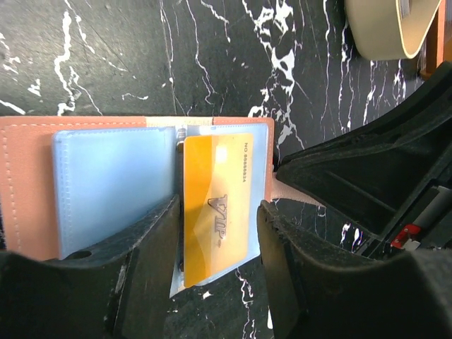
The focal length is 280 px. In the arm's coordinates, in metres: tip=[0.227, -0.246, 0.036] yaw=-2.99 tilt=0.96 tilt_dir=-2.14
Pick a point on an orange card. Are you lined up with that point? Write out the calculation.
Orange card: pixel (215, 162)
Going straight down, the gripper lands at: (207, 203)
Gap right in the picture ≈ 0.005 m
Gap up in the picture ≈ 0.022 m
Picture right, in the arm's axes = (cos(yaw), sin(yaw)) = (cos(-2.99), sin(-2.99)) = (-0.989, -0.151)
Picture up, in the arm's axes = (-sin(yaw), cos(yaw)) = (0.151, -0.989)
Move = gap right × picture right + gap up × picture up = 0.005 × (-0.989, -0.151) + 0.022 × (0.151, -0.989) = (-0.002, -0.023) m
Target = tip + move = (0.227, -0.246) + (-0.002, -0.023) = (0.225, -0.269) m
Distance to move = √((-0.002)² + (-0.023)²) = 0.023 m
Lined up (within 0.02 m)? 0.023 ≥ 0.02, so no
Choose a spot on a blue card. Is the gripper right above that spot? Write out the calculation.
Blue card: pixel (113, 186)
Going straight down, the gripper lands at: (207, 203)
Gap right in the picture ≈ -0.051 m
Gap up in the picture ≈ 0.018 m
Picture right, in the arm's axes = (cos(yaw), sin(yaw)) = (cos(-2.99), sin(-2.99)) = (-0.989, -0.151)
Picture up, in the arm's axes = (-sin(yaw), cos(yaw)) = (0.151, -0.989)
Move = gap right × picture right + gap up × picture up = -0.051 × (-0.989, -0.151) + 0.018 × (0.151, -0.989) = (0.053, -0.010) m
Target = tip + move = (0.227, -0.246) + (0.053, -0.010) = (0.280, -0.256) m
Distance to move = √(0.053² + (-0.010)²) = 0.054 m
Lined up (within 0.02 m)? 0.054 ≥ 0.02, so no
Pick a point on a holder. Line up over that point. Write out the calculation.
Holder: pixel (21, 183)
Going straight down, the gripper lands at: (207, 203)
Gap right in the picture ≈ -0.083 m
Gap up in the picture ≈ 0.023 m
Picture right, in the arm's axes = (cos(yaw), sin(yaw)) = (cos(-2.99), sin(-2.99)) = (-0.989, -0.151)
Picture up, in the arm's axes = (-sin(yaw), cos(yaw)) = (0.151, -0.989)
Move = gap right × picture right + gap up × picture up = -0.083 × (-0.989, -0.151) + 0.023 × (0.151, -0.989) = (0.086, -0.010) m
Target = tip + move = (0.227, -0.246) + (0.086, -0.010) = (0.313, -0.256) m
Distance to move = √(0.086² + (-0.010)²) = 0.087 m
Lined up already (within 0.02 m)? 0.087 ≥ 0.02, so no
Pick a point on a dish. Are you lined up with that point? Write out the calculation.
Dish: pixel (378, 27)
Going straight down, the gripper lands at: (207, 203)
Gap right in the picture ≈ 0.169 m
Gap up in the picture ≈ 0.120 m
Picture right, in the arm's axes = (cos(yaw), sin(yaw)) = (cos(-2.99), sin(-2.99)) = (-0.989, -0.151)
Picture up, in the arm's axes = (-sin(yaw), cos(yaw)) = (0.151, -0.989)
Move = gap right × picture right + gap up × picture up = 0.169 × (-0.989, -0.151) + 0.120 × (0.151, -0.989) = (-0.149, -0.144) m
Target = tip + move = (0.227, -0.246) + (-0.149, -0.144) = (0.078, -0.390) m
Distance to move = √((-0.149)² + (-0.144)²) = 0.207 m
Lined up (within 0.02 m)? 0.207 ≥ 0.02, so no
